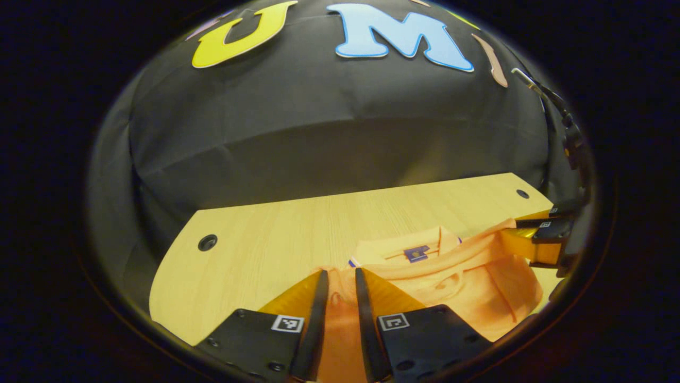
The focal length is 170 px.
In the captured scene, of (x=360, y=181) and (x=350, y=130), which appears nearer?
(x=350, y=130)

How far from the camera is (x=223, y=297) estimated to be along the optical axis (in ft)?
0.575

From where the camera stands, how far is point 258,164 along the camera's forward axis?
1.175 ft

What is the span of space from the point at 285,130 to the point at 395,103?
0.245 m

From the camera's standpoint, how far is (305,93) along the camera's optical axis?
0.926ft

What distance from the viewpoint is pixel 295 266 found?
0.790 feet

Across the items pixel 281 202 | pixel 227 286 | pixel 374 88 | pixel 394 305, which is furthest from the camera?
pixel 281 202

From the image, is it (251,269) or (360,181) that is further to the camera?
(360,181)

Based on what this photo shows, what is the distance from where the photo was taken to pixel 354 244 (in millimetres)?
273

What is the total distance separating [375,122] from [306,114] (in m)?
0.145

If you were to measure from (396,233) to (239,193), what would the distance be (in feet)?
1.295

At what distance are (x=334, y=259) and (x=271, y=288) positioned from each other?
113 millimetres

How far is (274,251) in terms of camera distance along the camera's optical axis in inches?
10.61

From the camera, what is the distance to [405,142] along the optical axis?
0.355 m

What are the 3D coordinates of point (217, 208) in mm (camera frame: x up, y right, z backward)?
(-42, -357, -400)

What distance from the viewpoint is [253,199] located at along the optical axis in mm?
413

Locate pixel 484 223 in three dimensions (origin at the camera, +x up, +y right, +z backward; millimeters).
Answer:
(-66, 311, -262)
